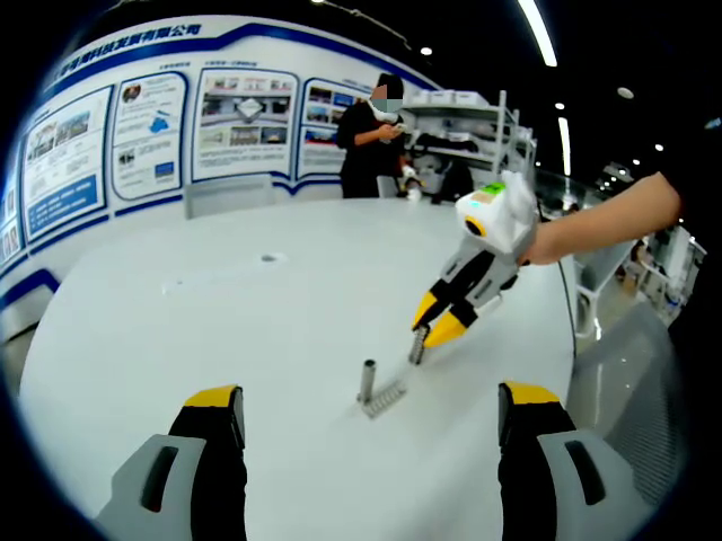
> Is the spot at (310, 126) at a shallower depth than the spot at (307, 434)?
nope
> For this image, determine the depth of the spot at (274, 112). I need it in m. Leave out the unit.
1.672
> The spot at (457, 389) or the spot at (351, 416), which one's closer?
spot at (351, 416)
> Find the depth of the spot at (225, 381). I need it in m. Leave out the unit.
0.216
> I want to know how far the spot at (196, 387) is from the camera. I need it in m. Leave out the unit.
0.198
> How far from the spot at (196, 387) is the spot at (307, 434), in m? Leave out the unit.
0.139
